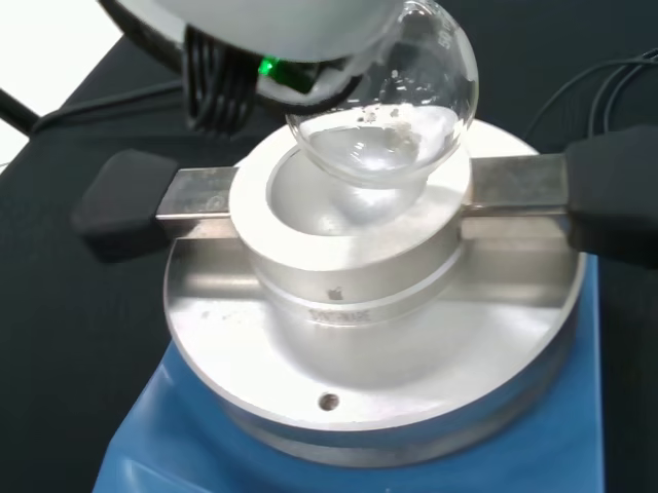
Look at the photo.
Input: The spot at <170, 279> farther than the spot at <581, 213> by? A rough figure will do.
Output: 0.05m
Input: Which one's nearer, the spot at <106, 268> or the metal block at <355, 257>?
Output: The metal block at <355, 257>
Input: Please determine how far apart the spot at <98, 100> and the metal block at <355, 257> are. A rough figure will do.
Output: 0.39m
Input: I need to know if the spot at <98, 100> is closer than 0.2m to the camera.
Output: No
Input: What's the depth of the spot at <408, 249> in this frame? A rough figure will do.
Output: 0.18m
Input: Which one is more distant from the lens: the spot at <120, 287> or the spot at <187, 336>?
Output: The spot at <120, 287>
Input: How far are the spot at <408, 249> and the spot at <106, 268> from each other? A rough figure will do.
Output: 0.24m
